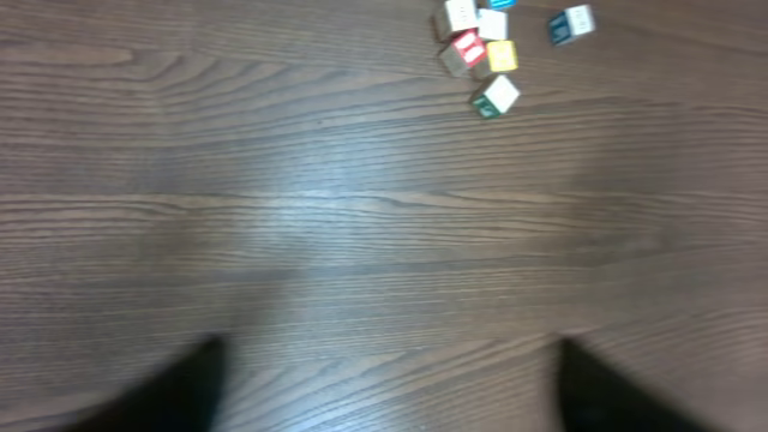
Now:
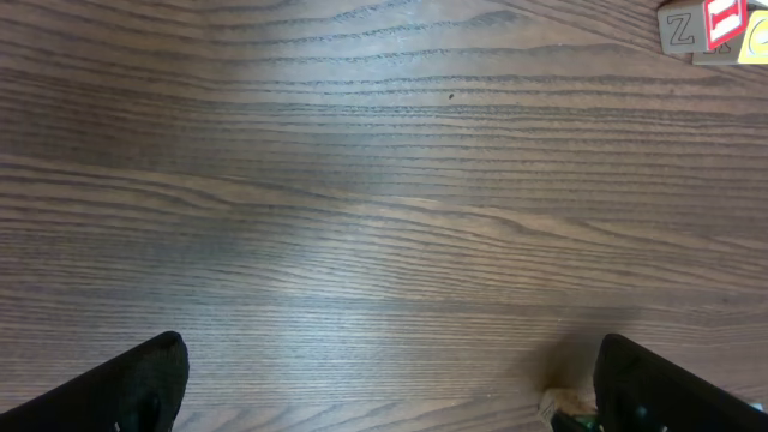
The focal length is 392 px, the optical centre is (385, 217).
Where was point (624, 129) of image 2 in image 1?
[449, 126]
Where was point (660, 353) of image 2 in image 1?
[559, 295]
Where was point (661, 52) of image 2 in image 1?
[453, 76]
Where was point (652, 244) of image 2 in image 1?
[507, 203]
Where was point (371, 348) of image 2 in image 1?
[307, 311]
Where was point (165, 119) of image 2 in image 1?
[141, 161]
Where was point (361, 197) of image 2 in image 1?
[275, 194]
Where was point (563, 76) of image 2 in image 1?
[392, 100]
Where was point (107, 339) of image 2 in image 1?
[107, 320]
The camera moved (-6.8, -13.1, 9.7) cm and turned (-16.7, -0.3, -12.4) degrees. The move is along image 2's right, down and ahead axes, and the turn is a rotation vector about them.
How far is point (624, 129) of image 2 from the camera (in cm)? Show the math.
In image 1: (449, 126)
Lens distortion: small
Corrected for the turn = (449, 126) rotated by (16.7, 0.3, 12.4) degrees = (492, 13)
Shift in x = 492 - 624 = -132 px
Pixels from centre = 492 - 385 = 107 px
Depth = (focal length * move right - pixels from centre * move ahead) / shift = (392 * (-6.8) - 107 * 9.7) / (-132) = (-2665.6 - 1037.9) / (-132) = -3703.5 / (-132) = 28.1 cm
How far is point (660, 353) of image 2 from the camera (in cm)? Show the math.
In image 1: (559, 295)
Lens distortion: small
Corrected for the turn = (559, 295) rotated by (16.7, 0.3, 12.4) degrees = (548, 215)
Shift in y = 215 - 353 = -138 px
Pixels from centre = 215 - 217 = -2 px
Depth = (focal length * move down - pixels from centre * move ahead) / shift = (392 * (-13.1) - (-2) * 9.7) / (-138) = (-5135.2 - (-19.4)) / (-138) = -5115.8 / (-138) = 37.1 cm
